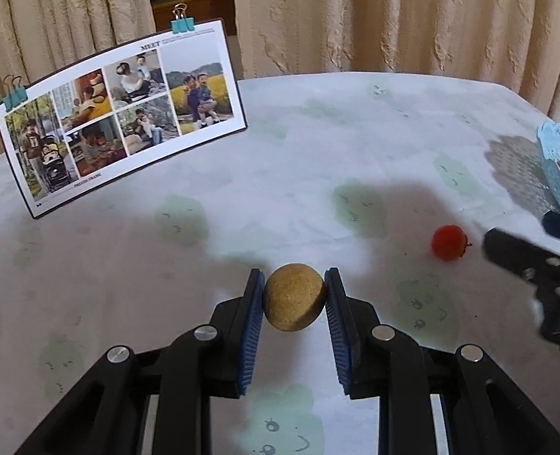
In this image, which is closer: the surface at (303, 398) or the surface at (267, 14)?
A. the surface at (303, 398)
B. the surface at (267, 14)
A

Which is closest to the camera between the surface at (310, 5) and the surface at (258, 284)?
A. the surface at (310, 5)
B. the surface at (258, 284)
B

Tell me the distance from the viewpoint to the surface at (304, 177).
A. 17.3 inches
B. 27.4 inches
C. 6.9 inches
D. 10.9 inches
D

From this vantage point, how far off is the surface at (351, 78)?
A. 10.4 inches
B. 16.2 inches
B

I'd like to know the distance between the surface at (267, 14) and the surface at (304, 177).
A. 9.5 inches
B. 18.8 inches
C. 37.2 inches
B

